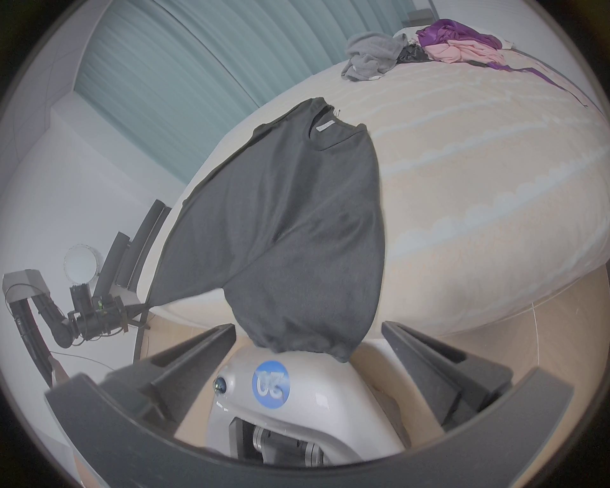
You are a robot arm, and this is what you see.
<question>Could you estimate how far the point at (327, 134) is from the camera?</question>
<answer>22.6 centimetres, roughly.</answer>
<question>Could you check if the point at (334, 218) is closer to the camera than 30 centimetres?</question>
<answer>Yes</answer>
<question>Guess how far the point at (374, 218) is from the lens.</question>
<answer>I'd estimate 12.0 centimetres.</answer>
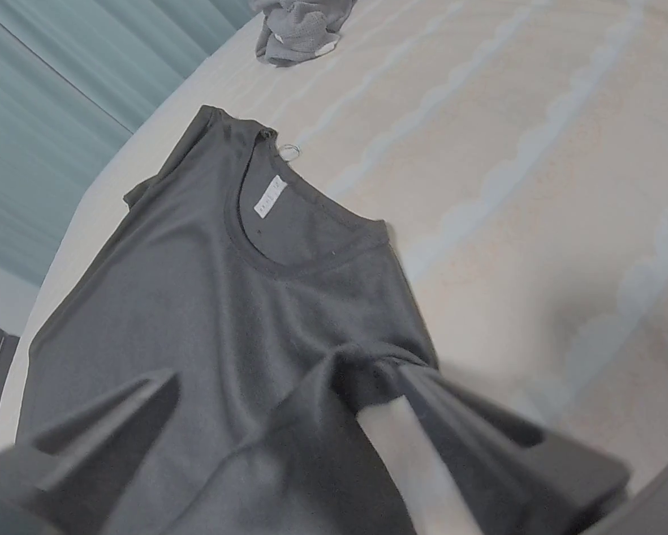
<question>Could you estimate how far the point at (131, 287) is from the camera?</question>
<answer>26.3 centimetres, roughly.</answer>
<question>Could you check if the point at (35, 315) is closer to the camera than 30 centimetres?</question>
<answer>No</answer>
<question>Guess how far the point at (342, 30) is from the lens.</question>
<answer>I'd estimate 30.7 centimetres.</answer>
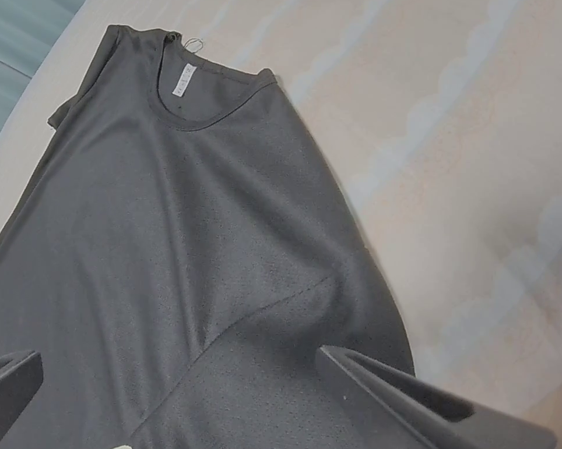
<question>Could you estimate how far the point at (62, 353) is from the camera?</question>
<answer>21.9 centimetres, roughly.</answer>
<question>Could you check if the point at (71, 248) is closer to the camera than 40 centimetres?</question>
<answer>Yes</answer>
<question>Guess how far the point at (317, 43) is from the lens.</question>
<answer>I'd estimate 19.4 centimetres.</answer>
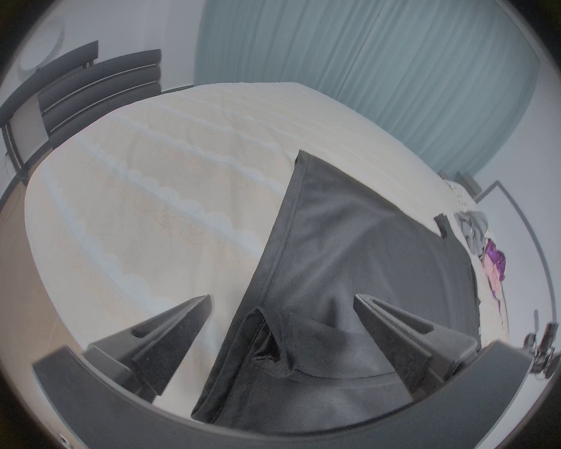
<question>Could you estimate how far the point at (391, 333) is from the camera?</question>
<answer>5.0 centimetres, roughly.</answer>
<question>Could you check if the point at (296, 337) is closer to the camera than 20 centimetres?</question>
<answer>Yes</answer>
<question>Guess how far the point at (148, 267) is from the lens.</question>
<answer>I'd estimate 9.1 centimetres.</answer>
